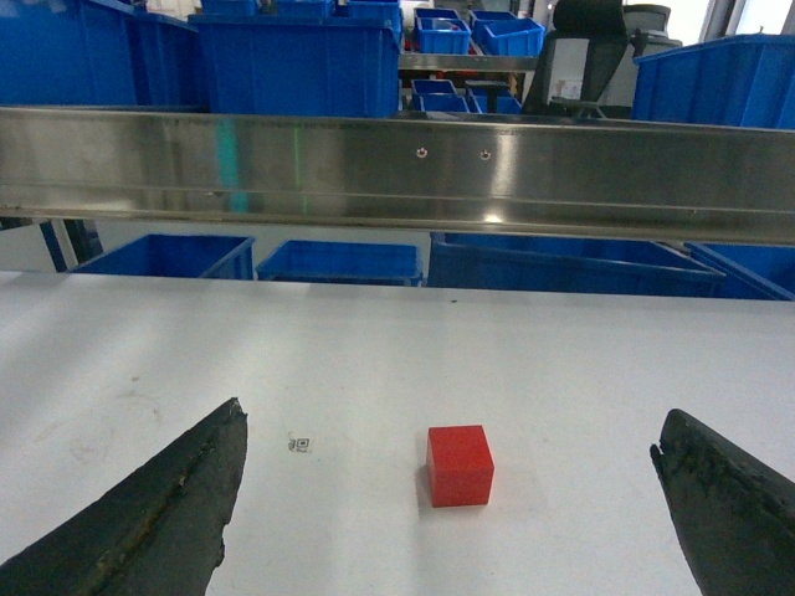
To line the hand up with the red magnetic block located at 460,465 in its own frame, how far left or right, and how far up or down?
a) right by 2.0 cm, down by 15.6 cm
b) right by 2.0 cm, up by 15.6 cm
a

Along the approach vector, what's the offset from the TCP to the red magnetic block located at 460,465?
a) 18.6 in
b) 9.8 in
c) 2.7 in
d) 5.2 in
d

